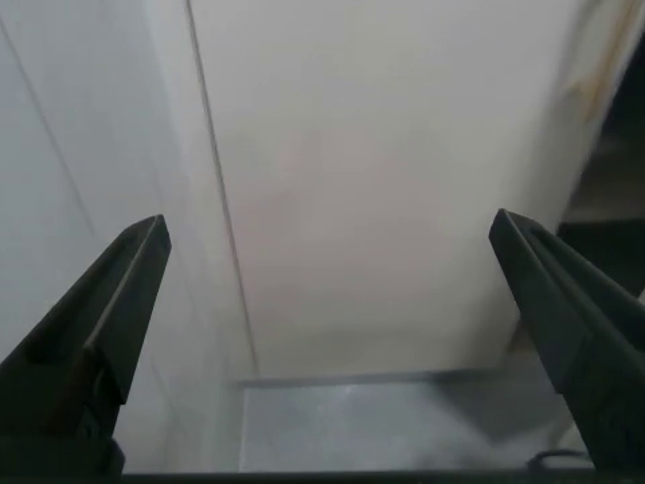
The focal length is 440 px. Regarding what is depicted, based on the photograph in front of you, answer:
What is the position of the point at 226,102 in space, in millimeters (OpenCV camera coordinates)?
(-96, -139, 437)

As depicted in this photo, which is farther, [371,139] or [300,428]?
[300,428]

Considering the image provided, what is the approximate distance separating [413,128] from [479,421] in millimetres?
583

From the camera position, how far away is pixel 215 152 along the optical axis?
1.547ft

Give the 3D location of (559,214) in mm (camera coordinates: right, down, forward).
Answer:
(296, -34, 563)

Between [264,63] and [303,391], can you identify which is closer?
[264,63]

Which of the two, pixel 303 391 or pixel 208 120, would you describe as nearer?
pixel 208 120

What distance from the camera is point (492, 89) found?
449mm

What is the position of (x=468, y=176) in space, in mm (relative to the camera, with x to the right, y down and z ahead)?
(168, -75, 518)

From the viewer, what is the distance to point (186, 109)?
0.43 meters

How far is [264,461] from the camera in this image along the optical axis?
74.3 centimetres

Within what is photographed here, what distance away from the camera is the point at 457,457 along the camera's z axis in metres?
0.76

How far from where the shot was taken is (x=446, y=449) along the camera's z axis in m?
0.77

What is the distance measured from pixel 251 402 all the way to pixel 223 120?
56.0 cm

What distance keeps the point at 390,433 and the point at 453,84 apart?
0.60 m

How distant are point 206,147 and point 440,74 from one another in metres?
0.25

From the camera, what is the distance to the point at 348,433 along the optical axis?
78.0 centimetres

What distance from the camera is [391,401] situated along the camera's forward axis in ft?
2.69

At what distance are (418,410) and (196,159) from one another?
0.61 m

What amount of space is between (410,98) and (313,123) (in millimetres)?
100

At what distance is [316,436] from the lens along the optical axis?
775 mm
